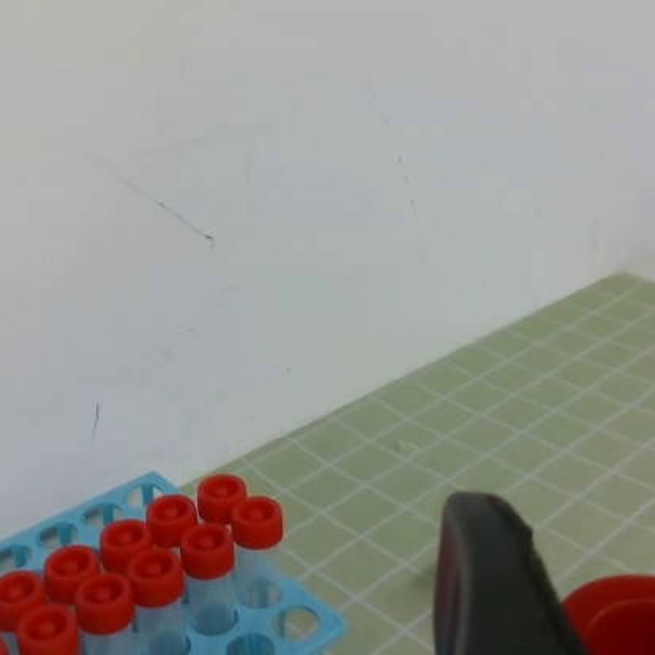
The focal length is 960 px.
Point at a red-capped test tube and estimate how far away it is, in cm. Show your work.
Location: (207, 546)
Edges: (207, 523), (210, 635)
Apparent size = √((210 - 207)² + (635 - 523)²) = 112 px
Physical size ≈ 6.3 cm
Depth = focal length · physical size / apparent size = 960 · 6.3 / 112 = 54.0 cm
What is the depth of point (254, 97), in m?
0.674
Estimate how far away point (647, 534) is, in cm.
67.9
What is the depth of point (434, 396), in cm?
87.8
